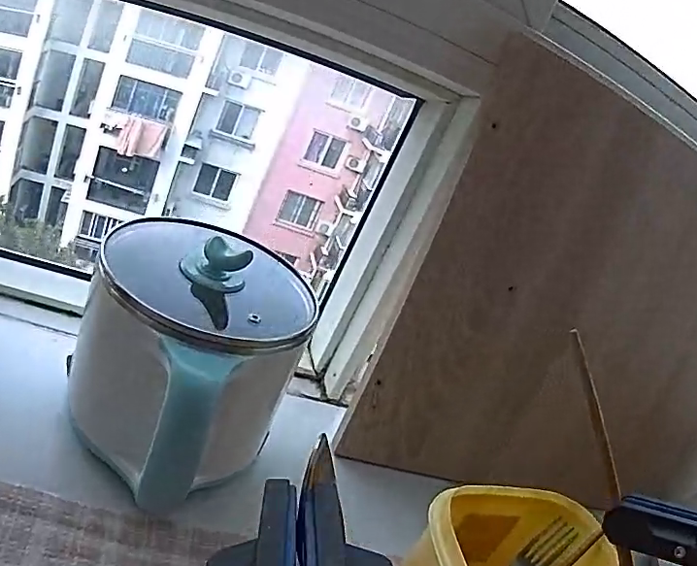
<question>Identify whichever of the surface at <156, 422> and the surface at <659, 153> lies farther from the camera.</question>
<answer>surface at <659, 153></answer>
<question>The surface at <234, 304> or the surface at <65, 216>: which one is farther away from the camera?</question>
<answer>surface at <65, 216></answer>
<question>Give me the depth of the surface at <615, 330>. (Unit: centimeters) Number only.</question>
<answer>56.4</answer>
